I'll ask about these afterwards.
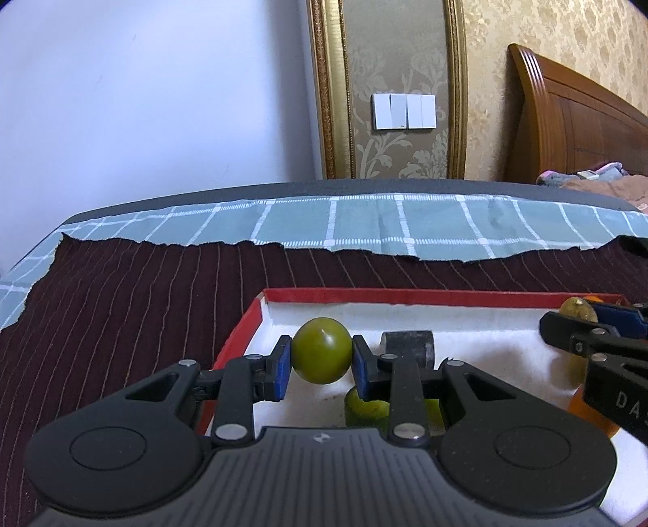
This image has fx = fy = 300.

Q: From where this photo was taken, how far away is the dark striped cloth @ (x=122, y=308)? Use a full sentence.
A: The dark striped cloth @ (x=122, y=308) lies at roughly 10 inches from the camera.
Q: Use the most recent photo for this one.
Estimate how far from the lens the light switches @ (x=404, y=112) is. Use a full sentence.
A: The image puts the light switches @ (x=404, y=112) at a depth of 26 inches.
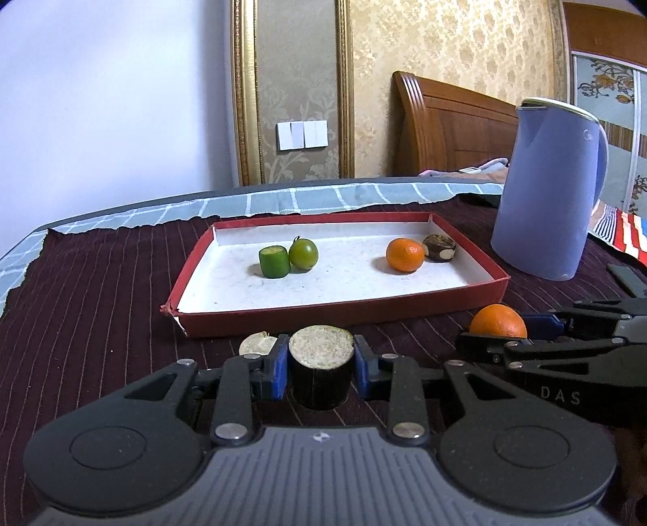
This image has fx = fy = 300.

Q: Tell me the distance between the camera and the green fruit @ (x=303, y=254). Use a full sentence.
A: Seen from the camera, the green fruit @ (x=303, y=254) lies at a depth of 13 inches.
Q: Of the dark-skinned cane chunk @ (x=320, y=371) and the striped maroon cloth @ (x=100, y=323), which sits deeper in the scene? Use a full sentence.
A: Comparing the dark-skinned cane chunk @ (x=320, y=371) with the striped maroon cloth @ (x=100, y=323), the object at greater depth is the striped maroon cloth.
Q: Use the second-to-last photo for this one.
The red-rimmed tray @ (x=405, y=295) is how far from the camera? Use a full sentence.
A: Seen from the camera, the red-rimmed tray @ (x=405, y=295) lies at a depth of 8 inches.
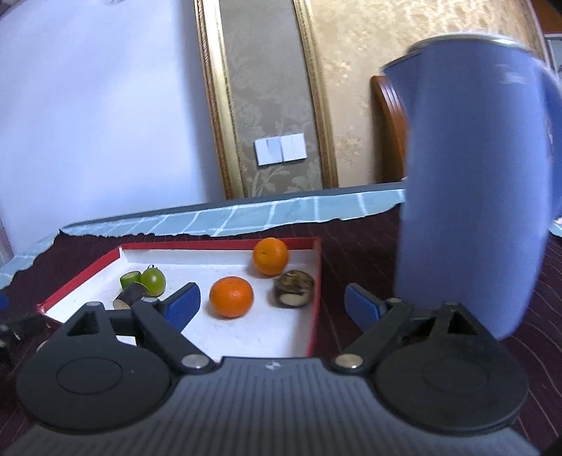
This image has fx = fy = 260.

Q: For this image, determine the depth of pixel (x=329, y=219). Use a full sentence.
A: Relative to the camera, pixel (x=329, y=219) sits at a depth of 18 inches.
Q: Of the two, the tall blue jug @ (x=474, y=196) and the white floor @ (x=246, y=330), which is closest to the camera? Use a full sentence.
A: Of the tall blue jug @ (x=474, y=196) and the white floor @ (x=246, y=330), the camera is closer to the tall blue jug.
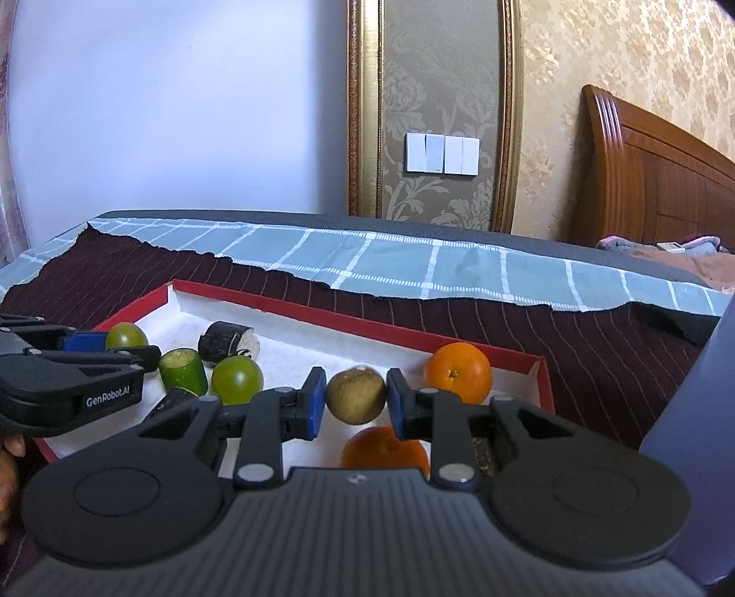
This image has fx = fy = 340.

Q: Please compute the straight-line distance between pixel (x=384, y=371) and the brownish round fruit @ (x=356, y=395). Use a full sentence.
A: distance from pixel (x=384, y=371) to the brownish round fruit @ (x=356, y=395) is roughly 4 inches
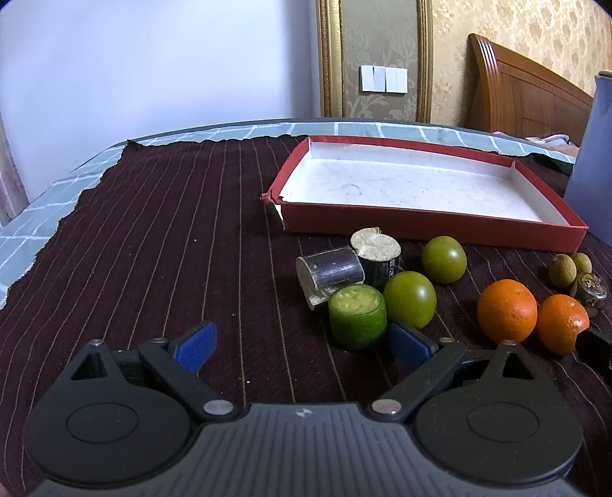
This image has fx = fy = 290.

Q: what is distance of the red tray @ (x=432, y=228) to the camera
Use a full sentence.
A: In this image, the depth of the red tray @ (x=432, y=228) is roughly 8 inches.
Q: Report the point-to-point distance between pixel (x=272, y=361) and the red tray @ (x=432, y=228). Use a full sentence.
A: Measured point to point, pixel (x=272, y=361) and the red tray @ (x=432, y=228) are 6 inches apart.
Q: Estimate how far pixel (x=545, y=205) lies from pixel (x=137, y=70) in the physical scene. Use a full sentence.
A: The actual distance between pixel (x=137, y=70) and pixel (x=545, y=205) is close to 43 inches.
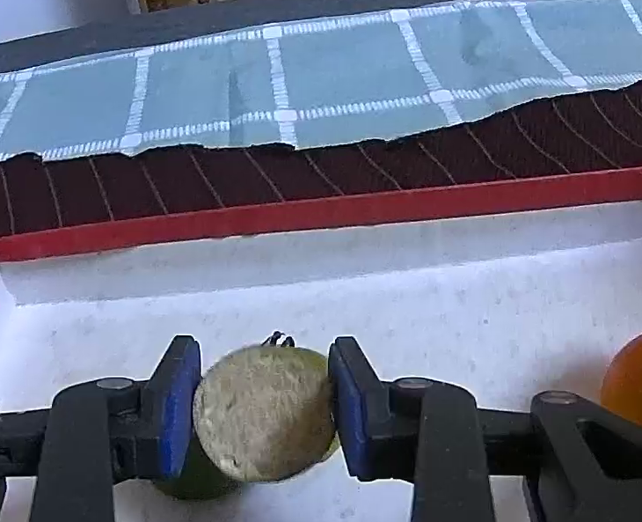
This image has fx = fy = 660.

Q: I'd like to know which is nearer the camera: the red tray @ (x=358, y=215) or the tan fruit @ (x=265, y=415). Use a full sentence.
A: Of the two, the red tray @ (x=358, y=215) and the tan fruit @ (x=265, y=415), the one nearest the camera is the tan fruit.
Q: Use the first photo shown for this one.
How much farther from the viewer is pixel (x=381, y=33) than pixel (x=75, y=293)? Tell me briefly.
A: The extra depth of pixel (x=381, y=33) over pixel (x=75, y=293) is 10 inches.
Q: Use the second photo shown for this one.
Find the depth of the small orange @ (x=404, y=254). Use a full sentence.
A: The small orange @ (x=404, y=254) has a depth from the camera of 13 inches.
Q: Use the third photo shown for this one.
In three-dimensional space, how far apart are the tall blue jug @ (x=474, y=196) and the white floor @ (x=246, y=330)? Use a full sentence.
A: The actual distance between the tall blue jug @ (x=474, y=196) and the white floor @ (x=246, y=330) is close to 8 inches.
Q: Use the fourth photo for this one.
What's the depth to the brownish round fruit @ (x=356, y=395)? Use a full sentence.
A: The distance from the camera to the brownish round fruit @ (x=356, y=395) is 5 inches.
